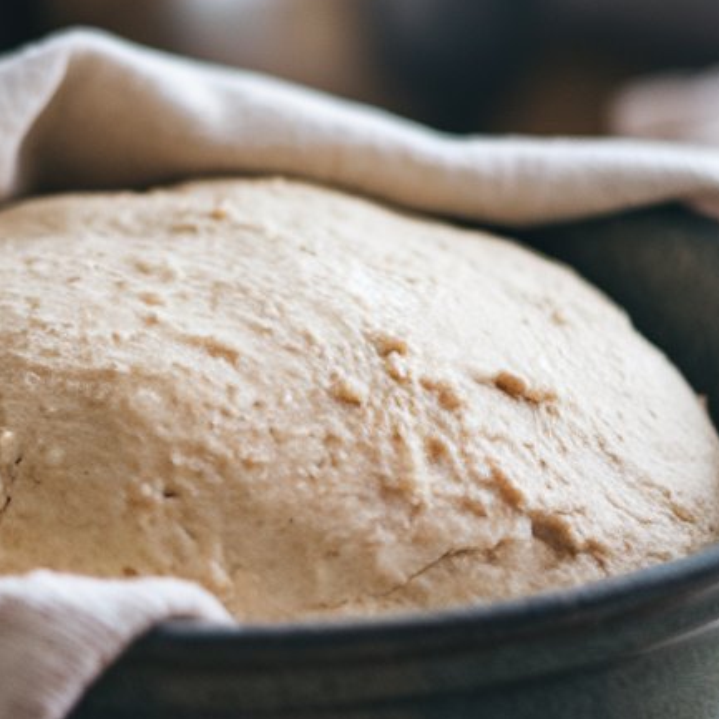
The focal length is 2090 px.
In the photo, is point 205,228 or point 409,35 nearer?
point 205,228

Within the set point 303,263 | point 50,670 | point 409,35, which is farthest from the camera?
point 409,35

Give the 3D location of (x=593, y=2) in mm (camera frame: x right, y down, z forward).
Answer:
(176, -270, 1583)

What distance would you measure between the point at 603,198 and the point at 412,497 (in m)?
0.19

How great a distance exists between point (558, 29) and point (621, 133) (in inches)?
23.2

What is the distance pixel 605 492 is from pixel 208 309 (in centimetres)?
11

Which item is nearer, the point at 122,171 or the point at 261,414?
the point at 261,414

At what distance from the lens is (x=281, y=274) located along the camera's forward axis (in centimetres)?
55

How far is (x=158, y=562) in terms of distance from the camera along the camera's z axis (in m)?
0.46

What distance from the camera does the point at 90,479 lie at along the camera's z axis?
47 cm

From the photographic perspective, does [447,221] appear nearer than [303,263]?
No

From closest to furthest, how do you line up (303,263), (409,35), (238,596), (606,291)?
(238,596), (303,263), (606,291), (409,35)

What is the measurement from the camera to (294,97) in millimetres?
648

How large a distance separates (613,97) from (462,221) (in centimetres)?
80

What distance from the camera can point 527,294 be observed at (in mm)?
589

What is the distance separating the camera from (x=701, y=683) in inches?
17.7

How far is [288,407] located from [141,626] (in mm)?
119

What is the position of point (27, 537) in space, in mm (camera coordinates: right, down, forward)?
(-74, 40, 462)

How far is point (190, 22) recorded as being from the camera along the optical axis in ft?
3.51

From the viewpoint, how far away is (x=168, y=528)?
46cm

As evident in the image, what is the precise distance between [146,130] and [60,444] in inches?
7.1

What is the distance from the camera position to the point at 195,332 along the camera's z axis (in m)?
0.51

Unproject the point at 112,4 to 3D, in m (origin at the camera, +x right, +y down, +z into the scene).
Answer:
(-0.13, -0.19, 1.08)
